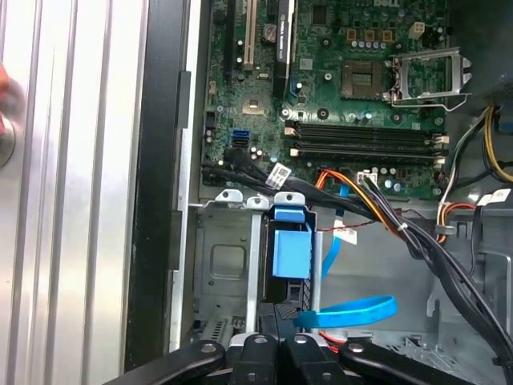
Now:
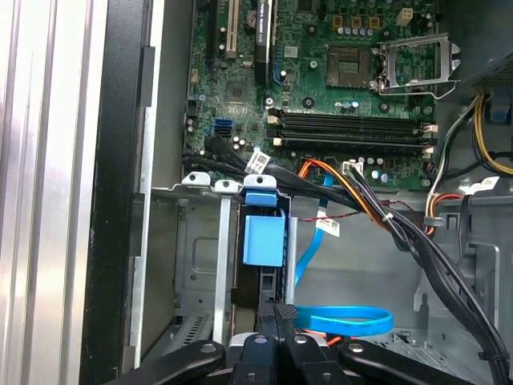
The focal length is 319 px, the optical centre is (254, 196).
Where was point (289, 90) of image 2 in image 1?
[304, 101]
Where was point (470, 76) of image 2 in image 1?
[481, 90]
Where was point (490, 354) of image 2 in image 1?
[504, 359]
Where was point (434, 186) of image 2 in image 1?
[445, 195]
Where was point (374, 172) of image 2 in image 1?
[387, 182]
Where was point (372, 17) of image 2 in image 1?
[385, 30]
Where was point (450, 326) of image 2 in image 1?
[462, 332]
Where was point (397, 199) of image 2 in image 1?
[408, 207]
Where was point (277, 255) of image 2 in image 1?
[304, 268]
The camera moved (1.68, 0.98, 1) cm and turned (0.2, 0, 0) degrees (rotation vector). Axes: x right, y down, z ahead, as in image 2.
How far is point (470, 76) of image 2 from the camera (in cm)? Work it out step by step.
Match in image 1: (481, 90)
Lens distortion: small
With the camera's turn undone = (481, 90) rotated by (-0.2, 0, 0) degrees = (481, 91)
Disparity in y = 91 − 76 = 15 px
Pixels from centre = 91 − 196 = -105 px
Depth = (focal length × move down − pixels from centre × move ahead) / disparity = (319 × 0.98 − (-105) × 1) / 15 = (312.62 − (-105)) / 15 = 417.62 / 15 = 27.8 cm
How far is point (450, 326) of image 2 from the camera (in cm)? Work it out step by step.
Match in image 1: (462, 332)
Lens distortion: small
With the camera's turn undone = (462, 332) rotated by (-0.2, 0, 0) degrees = (462, 333)
Disparity in x = 462 − 450 = 12 px
Pixels from centre = 462 − 254 = 208 px
Depth = (focal length × move right − pixels from centre × move ahead) / disparity = (319 × 1.68 − 208 × 1) / 12 = (535.92 − 208) / 12 = 327.92 / 12 = 27.3 cm
